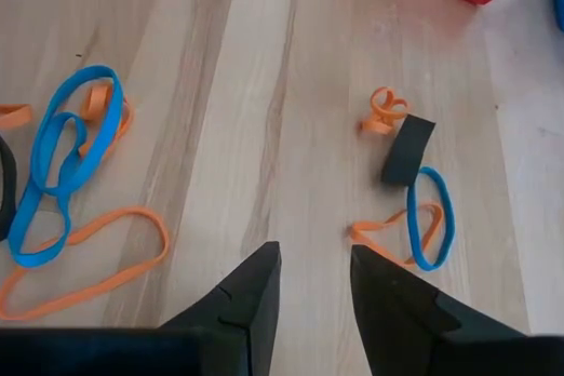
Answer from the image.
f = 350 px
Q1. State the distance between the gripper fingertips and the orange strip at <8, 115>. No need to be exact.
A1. 0.15 m.

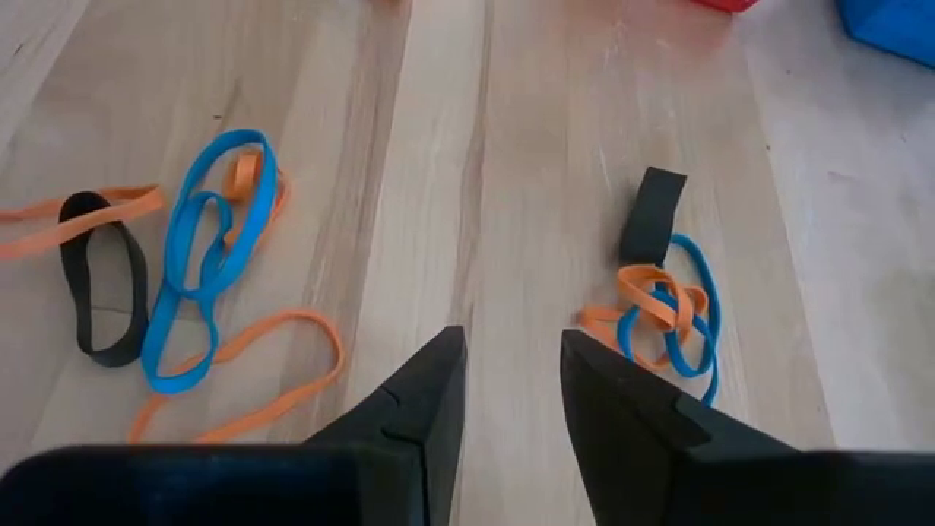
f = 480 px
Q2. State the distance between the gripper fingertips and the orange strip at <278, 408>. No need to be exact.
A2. 0.11 m.

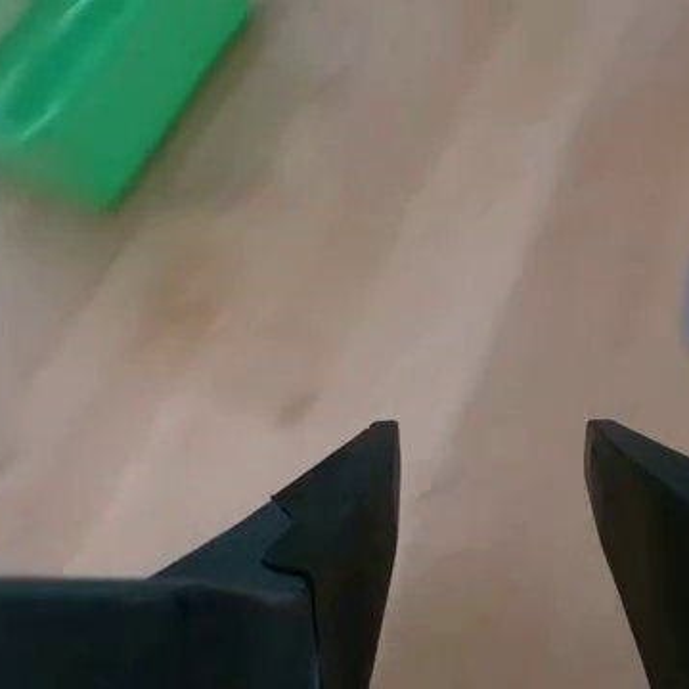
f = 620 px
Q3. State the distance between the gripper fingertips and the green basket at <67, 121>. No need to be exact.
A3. 0.17 m.

